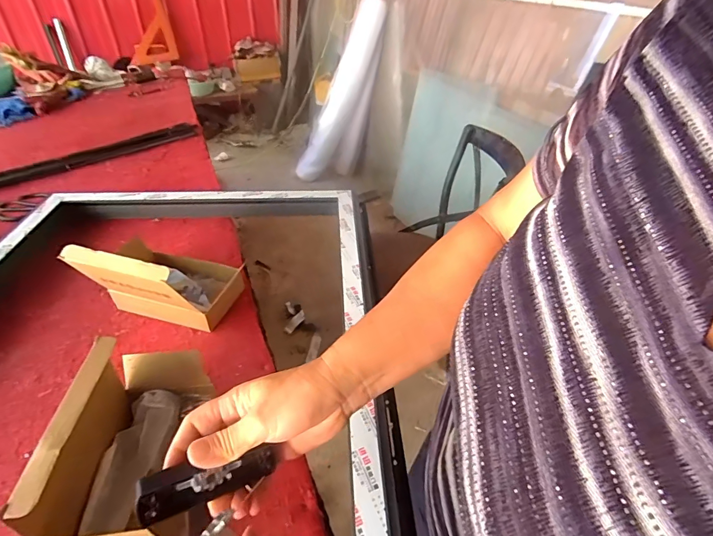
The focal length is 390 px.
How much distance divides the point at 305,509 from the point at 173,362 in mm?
245

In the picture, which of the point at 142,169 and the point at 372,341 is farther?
the point at 142,169

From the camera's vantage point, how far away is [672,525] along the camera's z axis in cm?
12.2

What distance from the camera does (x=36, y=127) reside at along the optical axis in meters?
1.33

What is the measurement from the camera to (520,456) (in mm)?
177

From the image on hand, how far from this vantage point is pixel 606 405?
0.16m

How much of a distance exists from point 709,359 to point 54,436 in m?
0.46

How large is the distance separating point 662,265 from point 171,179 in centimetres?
111.9

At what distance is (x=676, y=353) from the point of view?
142 millimetres

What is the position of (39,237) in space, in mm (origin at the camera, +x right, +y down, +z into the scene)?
(-615, -60, 755)

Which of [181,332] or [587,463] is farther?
[181,332]

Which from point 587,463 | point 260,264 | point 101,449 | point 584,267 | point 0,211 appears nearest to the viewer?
point 587,463

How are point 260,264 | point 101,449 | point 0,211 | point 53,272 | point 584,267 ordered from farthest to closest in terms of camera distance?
point 260,264 → point 0,211 → point 53,272 → point 101,449 → point 584,267

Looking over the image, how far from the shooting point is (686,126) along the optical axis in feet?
0.56

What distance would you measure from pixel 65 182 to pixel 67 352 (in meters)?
0.66

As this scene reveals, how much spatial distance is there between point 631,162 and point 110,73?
7.138ft

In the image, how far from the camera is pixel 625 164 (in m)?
0.19

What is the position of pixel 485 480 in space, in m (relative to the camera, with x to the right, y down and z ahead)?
(0.062, 0.101, 0.186)

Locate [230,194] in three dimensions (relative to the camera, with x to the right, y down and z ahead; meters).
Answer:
(-0.278, -0.162, 0.861)

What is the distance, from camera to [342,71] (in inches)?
95.49

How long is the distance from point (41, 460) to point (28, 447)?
23.1cm

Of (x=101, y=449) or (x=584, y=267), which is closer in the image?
(x=584, y=267)

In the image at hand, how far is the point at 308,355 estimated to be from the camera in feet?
5.21
